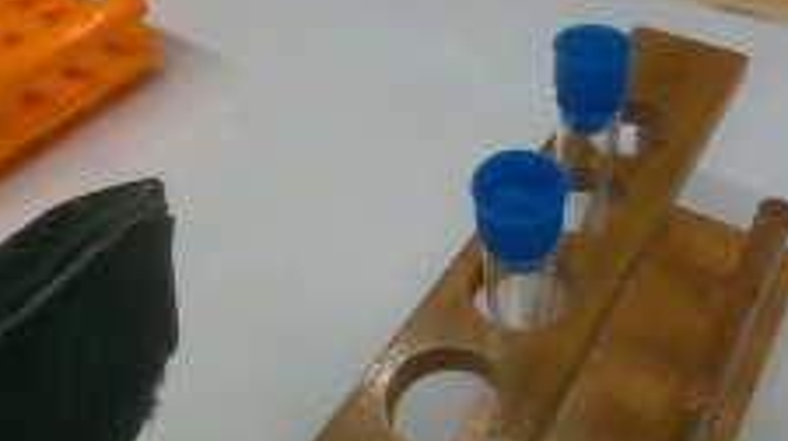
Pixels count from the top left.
Would the orange rack @ (8, 36) be on the left or right hand side of a person looking over the camera's shoulder?
left
Working up from the photo's lower edge, would the blue-capped test tube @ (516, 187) be met sooner than the blue cap @ (597, 47)?
yes
